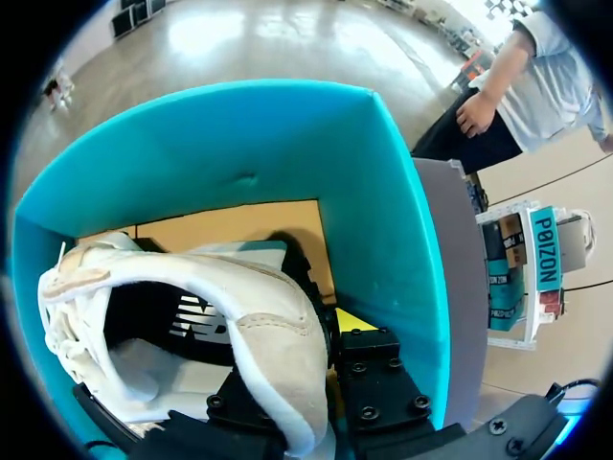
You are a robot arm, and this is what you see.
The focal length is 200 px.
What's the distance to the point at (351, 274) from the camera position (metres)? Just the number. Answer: 0.164
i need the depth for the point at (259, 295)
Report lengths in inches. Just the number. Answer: 2.8
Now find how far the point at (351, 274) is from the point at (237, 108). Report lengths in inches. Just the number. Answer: 5.7
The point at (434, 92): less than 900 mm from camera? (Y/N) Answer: N
